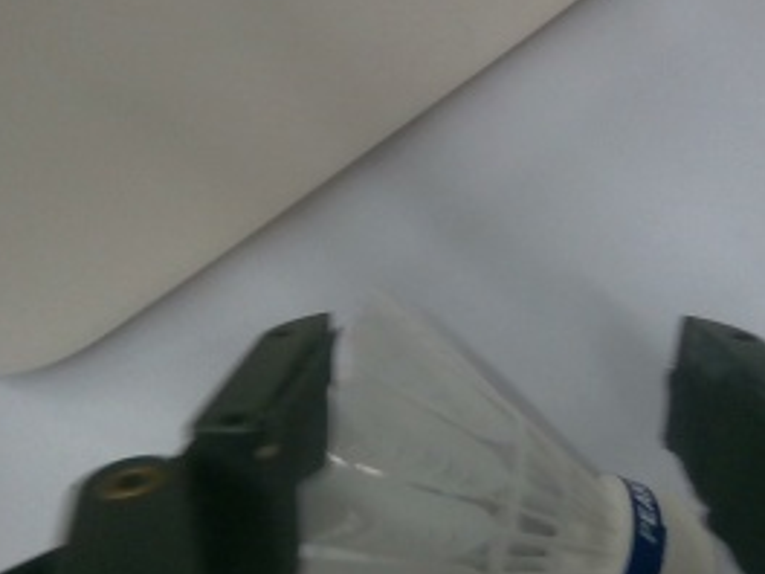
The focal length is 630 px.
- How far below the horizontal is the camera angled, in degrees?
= 62
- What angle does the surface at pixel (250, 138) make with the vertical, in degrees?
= 4
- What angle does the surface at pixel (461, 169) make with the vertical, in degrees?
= 90
